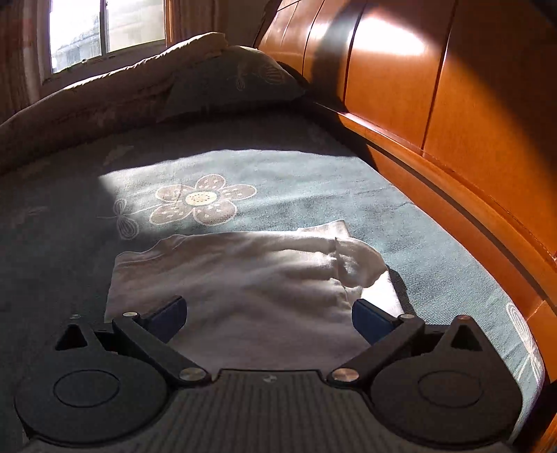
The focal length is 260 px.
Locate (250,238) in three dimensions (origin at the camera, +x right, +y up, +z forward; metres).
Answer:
(-0.018, -0.005, 0.258)

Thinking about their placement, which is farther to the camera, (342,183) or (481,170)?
(342,183)

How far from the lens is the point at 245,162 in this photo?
45.7 cm

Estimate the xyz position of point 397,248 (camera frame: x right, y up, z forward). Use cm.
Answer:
(14.9, -1.7, 27.5)

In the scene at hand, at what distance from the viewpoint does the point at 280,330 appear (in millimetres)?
183

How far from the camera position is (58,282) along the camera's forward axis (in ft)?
0.766

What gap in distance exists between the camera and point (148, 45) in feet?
5.168

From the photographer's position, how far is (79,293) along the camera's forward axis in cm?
22.4

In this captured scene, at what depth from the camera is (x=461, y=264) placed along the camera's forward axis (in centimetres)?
24.9

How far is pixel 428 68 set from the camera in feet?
0.958

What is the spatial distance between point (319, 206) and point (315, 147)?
0.753 feet

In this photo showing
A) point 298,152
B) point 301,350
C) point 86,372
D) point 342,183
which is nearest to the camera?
point 86,372

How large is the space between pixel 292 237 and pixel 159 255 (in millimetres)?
135

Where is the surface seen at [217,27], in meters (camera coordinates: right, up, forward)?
(-0.408, 1.648, 1.569)

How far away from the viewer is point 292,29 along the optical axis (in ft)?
2.429

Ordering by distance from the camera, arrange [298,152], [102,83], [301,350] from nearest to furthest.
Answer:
[301,350] < [298,152] < [102,83]

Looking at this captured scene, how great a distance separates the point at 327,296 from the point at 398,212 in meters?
0.203

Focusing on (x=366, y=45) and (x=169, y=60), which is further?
(x=169, y=60)

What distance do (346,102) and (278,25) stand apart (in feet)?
2.289

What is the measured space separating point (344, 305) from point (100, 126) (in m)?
0.908

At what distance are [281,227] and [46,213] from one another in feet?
1.414

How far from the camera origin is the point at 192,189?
0.384 m

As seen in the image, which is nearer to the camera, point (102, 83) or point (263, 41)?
point (102, 83)
